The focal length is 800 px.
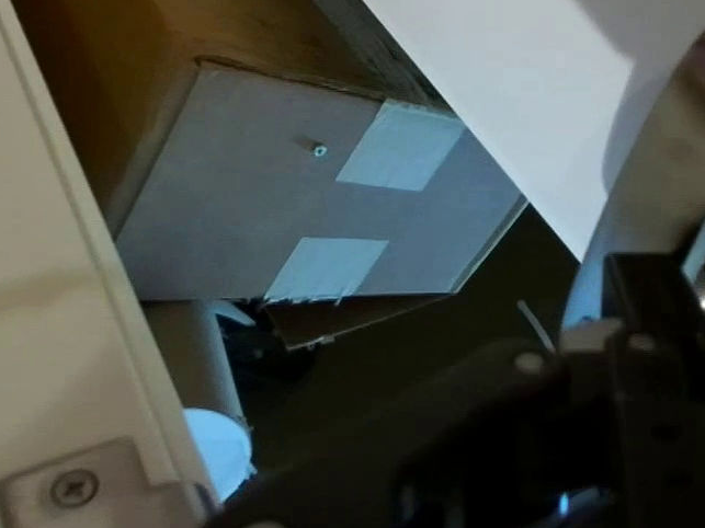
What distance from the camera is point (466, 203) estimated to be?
55.3cm

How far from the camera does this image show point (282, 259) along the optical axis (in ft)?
1.68

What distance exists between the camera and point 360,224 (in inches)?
20.50

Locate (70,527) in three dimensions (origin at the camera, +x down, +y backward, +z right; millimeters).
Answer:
(65, -219, -68)

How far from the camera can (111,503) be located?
22.6cm

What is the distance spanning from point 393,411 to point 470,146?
1.369ft

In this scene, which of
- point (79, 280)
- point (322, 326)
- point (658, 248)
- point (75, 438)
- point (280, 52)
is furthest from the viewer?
point (322, 326)

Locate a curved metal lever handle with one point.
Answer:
[701,117]

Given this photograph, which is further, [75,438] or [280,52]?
[280,52]

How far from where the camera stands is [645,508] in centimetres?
8.0

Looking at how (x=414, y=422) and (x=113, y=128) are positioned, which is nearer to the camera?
(x=414, y=422)

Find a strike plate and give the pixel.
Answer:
(95, 525)

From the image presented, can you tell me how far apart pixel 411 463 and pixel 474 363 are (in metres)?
0.03

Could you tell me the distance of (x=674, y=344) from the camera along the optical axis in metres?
0.12

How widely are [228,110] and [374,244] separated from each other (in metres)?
0.17

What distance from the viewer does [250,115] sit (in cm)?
41.7

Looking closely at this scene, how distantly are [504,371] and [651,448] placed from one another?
1.13 inches

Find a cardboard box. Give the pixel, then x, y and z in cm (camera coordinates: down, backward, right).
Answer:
[256,183], at (-4.4, -45.3, -5.1)

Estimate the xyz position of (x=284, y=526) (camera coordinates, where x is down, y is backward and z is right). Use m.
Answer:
(0.028, -0.092, -0.007)

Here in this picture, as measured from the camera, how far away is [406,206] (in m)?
0.53
